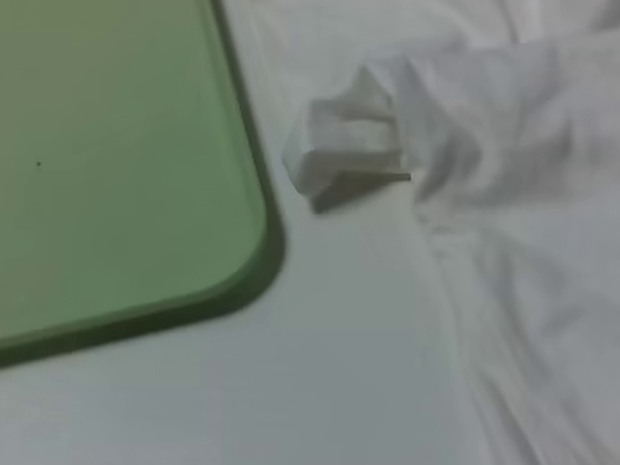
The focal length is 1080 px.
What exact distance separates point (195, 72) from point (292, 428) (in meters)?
0.167

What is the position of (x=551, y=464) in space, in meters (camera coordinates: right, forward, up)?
(0.082, 0.365, -0.079)

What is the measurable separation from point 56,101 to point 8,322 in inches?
4.19

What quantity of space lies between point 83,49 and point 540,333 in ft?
0.753

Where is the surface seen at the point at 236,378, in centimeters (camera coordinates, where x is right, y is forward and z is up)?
(-2.6, 38.8, -5.3)

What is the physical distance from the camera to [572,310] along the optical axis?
39.7cm

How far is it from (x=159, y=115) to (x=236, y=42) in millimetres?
53

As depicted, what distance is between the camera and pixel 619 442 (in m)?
0.368

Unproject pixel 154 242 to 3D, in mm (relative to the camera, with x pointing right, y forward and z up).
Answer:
(-60, 416, -4)

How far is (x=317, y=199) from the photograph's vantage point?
16.95 inches

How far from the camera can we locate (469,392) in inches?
15.00

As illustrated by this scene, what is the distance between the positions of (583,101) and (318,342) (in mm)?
153

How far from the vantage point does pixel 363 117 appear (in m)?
0.447

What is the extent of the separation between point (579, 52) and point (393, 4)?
0.084m

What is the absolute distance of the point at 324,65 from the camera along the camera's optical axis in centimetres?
46.9

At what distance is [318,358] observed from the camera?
39.1cm

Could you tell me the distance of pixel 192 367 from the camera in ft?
1.284

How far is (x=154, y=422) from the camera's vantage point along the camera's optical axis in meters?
0.380
